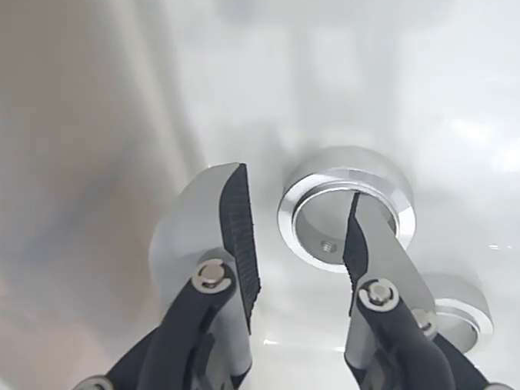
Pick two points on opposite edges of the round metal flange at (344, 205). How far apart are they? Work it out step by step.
True size ≈ 4.9 cm
Edges: (280, 232), (407, 181)
Size in pixels = √((407 - 280)² + (232 - 181)²) = 137 px
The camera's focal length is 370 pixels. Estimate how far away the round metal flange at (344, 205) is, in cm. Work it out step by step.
Depth = focal length × true size / size in pixels = 370 × 4.9 / 137 = 13.2 cm
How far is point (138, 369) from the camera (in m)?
0.078
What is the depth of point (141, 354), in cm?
8.0
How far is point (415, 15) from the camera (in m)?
0.102
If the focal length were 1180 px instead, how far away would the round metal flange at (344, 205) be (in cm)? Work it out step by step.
Depth = focal length × true size / size in pixels = 1180 × 4.9 / 137 = 42.2 cm
